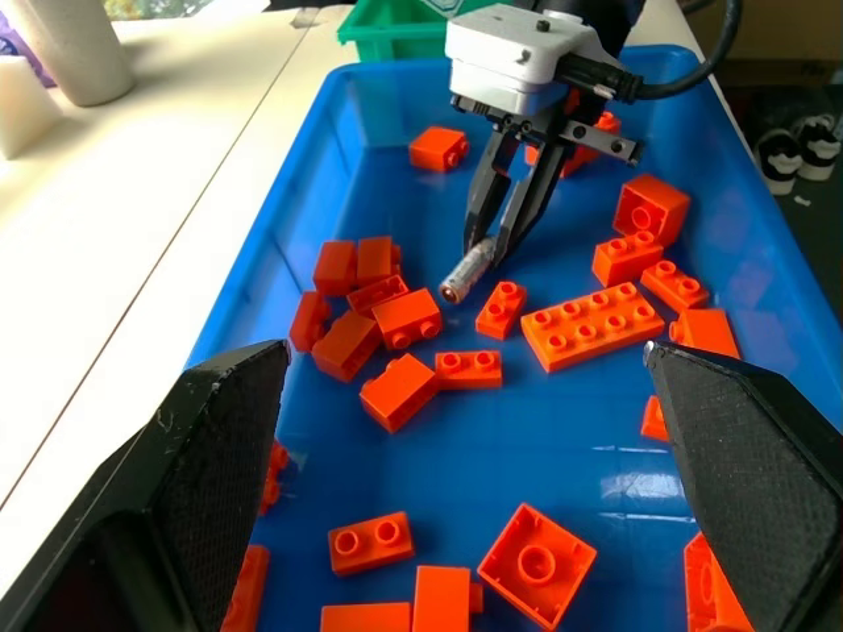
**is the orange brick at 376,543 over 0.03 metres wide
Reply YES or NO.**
NO

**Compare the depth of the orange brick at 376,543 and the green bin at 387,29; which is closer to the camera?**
The orange brick

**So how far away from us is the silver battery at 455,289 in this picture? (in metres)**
0.254 metres

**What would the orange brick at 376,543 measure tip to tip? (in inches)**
1.2 inches

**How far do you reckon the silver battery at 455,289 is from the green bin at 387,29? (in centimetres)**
20.5 centimetres

